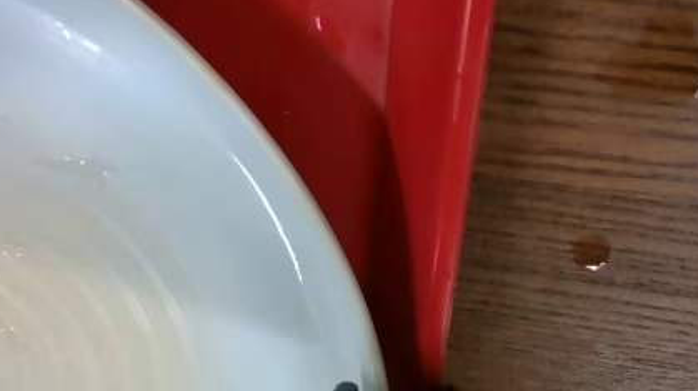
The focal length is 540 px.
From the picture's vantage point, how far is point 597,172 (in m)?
0.092

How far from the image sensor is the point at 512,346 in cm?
10.6

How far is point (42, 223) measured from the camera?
0.106 meters

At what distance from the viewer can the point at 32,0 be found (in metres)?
0.090

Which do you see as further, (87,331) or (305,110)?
(87,331)

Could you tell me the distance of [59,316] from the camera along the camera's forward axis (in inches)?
4.46

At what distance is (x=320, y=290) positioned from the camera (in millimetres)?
100

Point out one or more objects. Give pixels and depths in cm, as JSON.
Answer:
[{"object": "plate", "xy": [82, 245], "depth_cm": 10.6}]

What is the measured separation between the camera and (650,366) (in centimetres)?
10.4

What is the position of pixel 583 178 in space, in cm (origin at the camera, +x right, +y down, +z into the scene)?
(4.2, -0.3, 9.3)

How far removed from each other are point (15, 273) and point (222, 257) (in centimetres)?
4.3

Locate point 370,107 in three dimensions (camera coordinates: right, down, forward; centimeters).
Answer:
(0.4, -1.5, 9.0)

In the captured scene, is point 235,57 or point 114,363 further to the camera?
point 114,363

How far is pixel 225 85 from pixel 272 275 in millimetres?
35

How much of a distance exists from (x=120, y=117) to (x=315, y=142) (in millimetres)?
33

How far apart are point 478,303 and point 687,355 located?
4.4 cm

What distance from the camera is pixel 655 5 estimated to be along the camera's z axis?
8.2cm
